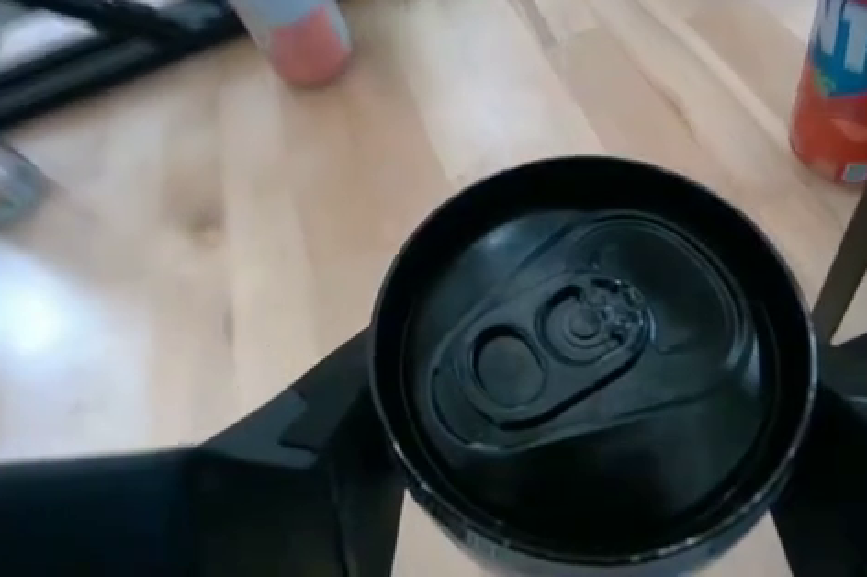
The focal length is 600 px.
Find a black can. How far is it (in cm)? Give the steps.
Position in the image: (596, 377)
Endpoints: (373, 366), (814, 366)
Span in pixels = 814 - 373 = 441 px
Real span: about 5.8 cm
Depth = focal length * real span / span in pixels = 600 * 5.8 / 441 = 7.9 cm
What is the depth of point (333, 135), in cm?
41.1
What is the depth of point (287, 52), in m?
0.417
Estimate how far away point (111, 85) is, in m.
0.502
